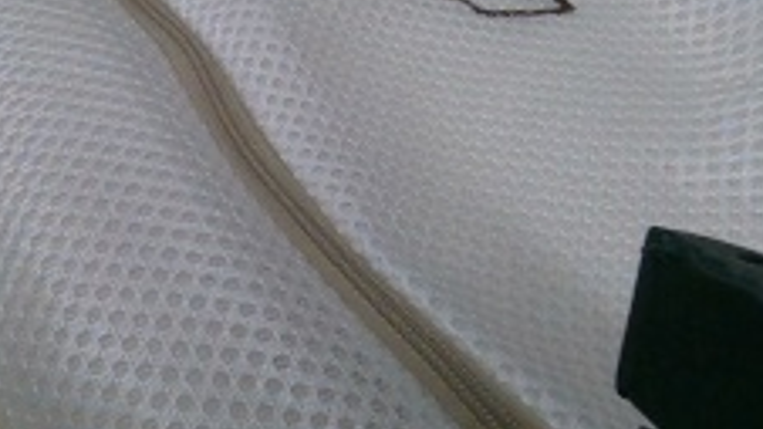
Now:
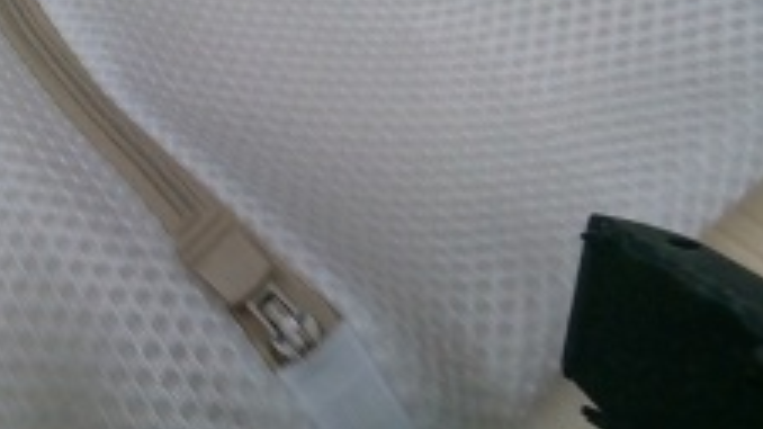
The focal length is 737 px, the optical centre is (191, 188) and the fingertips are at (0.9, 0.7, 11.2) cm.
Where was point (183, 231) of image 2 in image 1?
out of view
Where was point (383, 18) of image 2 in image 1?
[635, 169]
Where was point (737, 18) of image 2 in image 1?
out of view
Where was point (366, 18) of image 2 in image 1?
[616, 168]
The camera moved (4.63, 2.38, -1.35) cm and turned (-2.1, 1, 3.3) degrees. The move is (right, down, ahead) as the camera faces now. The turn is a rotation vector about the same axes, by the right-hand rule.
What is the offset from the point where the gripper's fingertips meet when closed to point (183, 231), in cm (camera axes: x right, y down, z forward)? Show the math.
Same point in image 1: out of view, so can't triangulate
Depth by eye ≈ 12.6 cm
Right of the camera = (x - centre x) × depth / focal length = (183 - 191) × 12.6 / 737 = -0.1 cm
Down from the camera = (y - centre y) × depth / focal length = (231 - 188) × 12.6 / 737 = 0.7 cm
Offset = (right, down, depth) - fingertips = (-0.1, 0.7, 12.6) - (0.9, 0.7, 11.2) = (-1.0, 0.0, 1.4) cm
Between the fingers? maybe
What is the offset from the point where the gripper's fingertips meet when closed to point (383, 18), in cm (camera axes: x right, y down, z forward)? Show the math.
Same point in image 1: (635, 169)
Lens distortion: small
With the camera's turn undone = (635, 169) rotated by (2.1, -1, -3.3) degrees = (616, 117)
Parallax in x = 616 - 383 = 233 px
Pixels from centre = 616 - 191 = 425 px
Depth = (focal length × move right - pixels from centre × move ahead) / parallax = (737 × 4.63 - 425 × (-1.35)) / 233 = (3412.31 - (-573.75)) / 233 = 3986.06 / 233 = 17.1 cm
Right of the camera = (x - centre x) × depth / focal length = (383 - 191) × 17.1 / 737 = 4.5 cm
Down from the camera = (y - centre y) × depth / focal length = (18 - 188) × 17.1 / 737 = -3.9 cm
Offset = (right, down, depth) - fingertips = (4.5, -3.9, 17.1) - (0.9, 0.7, 11.2) = (3.6, -4.6, 5.9) cm
Between the fingers? no
